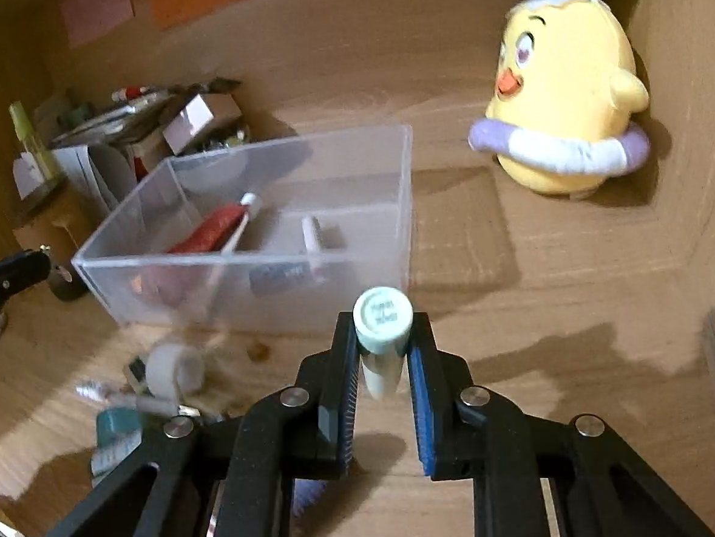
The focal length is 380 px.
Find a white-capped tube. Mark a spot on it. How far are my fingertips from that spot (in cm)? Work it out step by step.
Where the fingertips would meet: pixel (381, 336), depth ≈ 12.9 cm
White-capped tube: pixel (383, 310), depth ≈ 10.3 cm
Forward = object depth - fingertip depth = 10.3 - 12.9 = -2.6 cm
Right of the fingertips ≈ 0.0 cm
Down from the fingertips ≈ -1.5 cm
Straight-line distance = √(forward² + right² + down²) = √((-2.6)² + 0.0² + (-1.5)²) = 3.0 cm
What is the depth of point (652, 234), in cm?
25.3
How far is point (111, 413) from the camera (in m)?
0.160
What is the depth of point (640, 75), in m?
0.258
